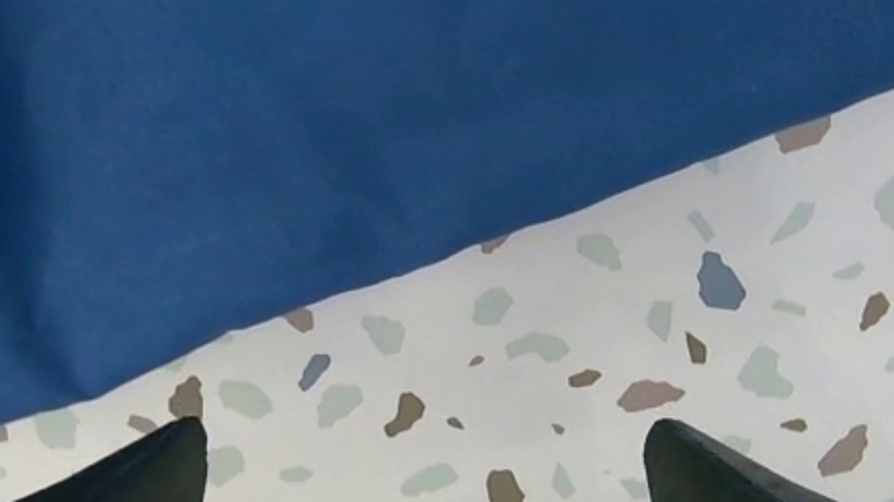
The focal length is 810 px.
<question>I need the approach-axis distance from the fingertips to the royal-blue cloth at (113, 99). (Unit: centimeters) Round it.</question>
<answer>11</answer>
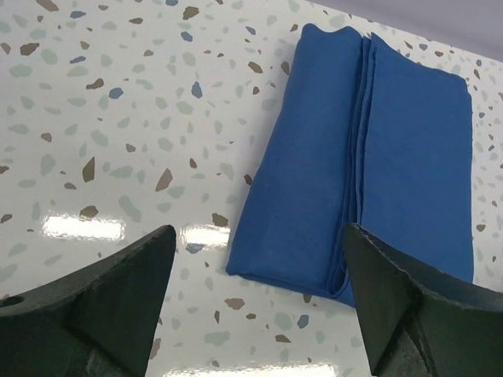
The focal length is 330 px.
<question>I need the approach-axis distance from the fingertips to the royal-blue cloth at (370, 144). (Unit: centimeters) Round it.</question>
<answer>18</answer>
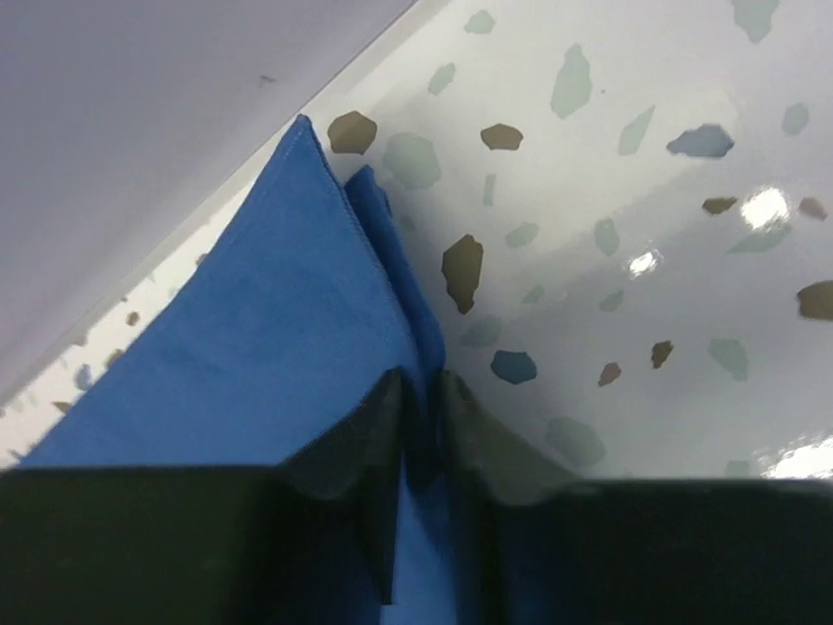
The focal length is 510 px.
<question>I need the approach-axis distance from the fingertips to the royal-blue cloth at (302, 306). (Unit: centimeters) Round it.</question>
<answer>5</answer>
